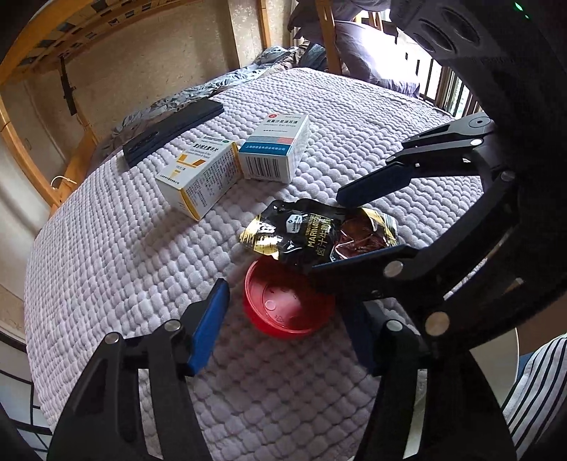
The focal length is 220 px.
**Calculate the distance from the pouch seen at (x=311, y=235) to the point at (x=399, y=218). A rough figure will do. Don't use digits.**
seven centimetres

**what is distance of the red lid seen at (x=287, y=304) to the camera
A rough figure will do. Don't use digits.**
eleven centimetres

**Tell me how far into the scene the point at (x=405, y=91) sits, measured from the camera. A rough figure will do. Don't use digits.**
seventy-seven centimetres

**Work out how far the pouch seen at (x=311, y=235) is from the camera's viewpoint. A rough figure will do. Don't use digits.**
thirteen centimetres

**Which is closer to where the photo was taken from, the point at (x=357, y=187) or the point at (x=339, y=338)?**
the point at (x=339, y=338)

